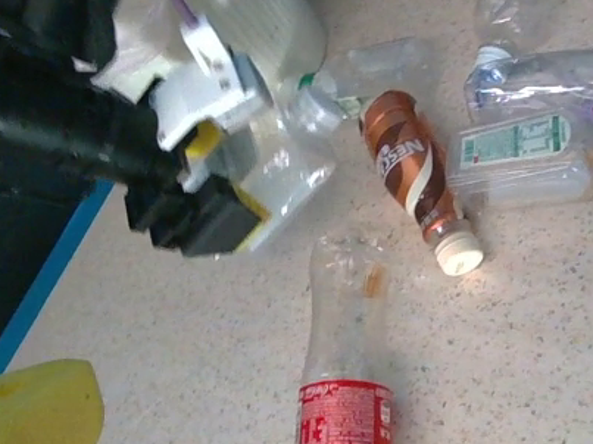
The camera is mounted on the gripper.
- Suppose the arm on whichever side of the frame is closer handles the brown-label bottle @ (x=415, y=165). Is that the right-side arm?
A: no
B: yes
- B
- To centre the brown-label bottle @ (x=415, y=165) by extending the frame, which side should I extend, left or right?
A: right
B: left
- A
